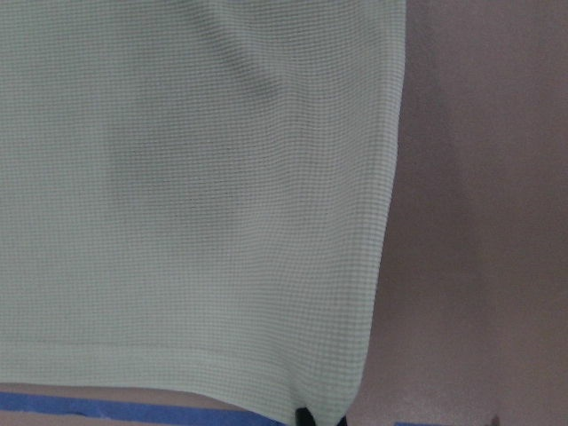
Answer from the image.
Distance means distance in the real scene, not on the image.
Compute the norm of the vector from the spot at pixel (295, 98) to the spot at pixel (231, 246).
~7.6cm.
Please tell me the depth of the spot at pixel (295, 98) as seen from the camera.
~19.2cm.
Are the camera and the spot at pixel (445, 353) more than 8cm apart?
Yes.
